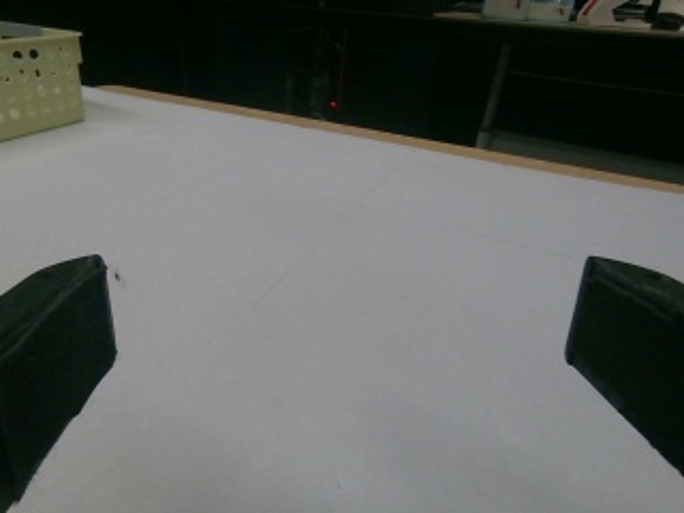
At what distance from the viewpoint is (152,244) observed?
10.20 inches

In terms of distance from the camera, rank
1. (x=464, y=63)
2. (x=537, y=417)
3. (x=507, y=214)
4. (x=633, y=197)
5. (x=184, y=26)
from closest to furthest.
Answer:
(x=537, y=417) < (x=507, y=214) < (x=633, y=197) < (x=184, y=26) < (x=464, y=63)

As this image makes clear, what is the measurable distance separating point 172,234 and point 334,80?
1863 mm

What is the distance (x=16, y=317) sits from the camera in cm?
5.9

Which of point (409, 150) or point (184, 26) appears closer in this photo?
point (409, 150)

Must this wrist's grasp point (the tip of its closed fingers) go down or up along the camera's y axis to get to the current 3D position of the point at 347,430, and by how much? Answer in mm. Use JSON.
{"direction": "down", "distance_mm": 55}

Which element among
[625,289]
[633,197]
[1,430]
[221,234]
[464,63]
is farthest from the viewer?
[464,63]

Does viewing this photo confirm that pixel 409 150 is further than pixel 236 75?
No

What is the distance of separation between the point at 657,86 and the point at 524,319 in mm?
1518

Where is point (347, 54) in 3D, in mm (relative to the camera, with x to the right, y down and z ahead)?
(18, -820, 1890)

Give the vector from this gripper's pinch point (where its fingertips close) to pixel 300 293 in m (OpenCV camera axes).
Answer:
(-0.020, 0.012, 0.119)

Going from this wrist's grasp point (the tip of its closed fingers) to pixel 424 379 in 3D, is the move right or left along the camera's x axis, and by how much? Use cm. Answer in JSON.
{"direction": "right", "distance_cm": 3.4}

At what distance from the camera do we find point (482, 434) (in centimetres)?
17.1

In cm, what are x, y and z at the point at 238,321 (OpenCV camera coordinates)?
(-4.8, 3.0, 20.9)

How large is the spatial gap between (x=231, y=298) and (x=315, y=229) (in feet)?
0.28

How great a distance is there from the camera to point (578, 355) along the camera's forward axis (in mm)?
91

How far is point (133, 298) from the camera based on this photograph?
8.53 inches

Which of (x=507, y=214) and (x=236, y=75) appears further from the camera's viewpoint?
(x=236, y=75)

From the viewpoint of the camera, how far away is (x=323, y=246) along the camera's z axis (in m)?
0.27

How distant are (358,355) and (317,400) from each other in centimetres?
3.1

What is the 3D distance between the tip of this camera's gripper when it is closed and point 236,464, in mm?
79

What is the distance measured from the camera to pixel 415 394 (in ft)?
0.60

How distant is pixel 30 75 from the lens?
1.286 feet

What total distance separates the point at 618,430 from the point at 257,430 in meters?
0.13

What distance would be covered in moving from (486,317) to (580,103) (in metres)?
1.51

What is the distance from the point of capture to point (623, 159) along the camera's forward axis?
1.52 metres

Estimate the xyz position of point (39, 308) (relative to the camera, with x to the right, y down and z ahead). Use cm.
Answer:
(-4.3, 0.8, 6.3)
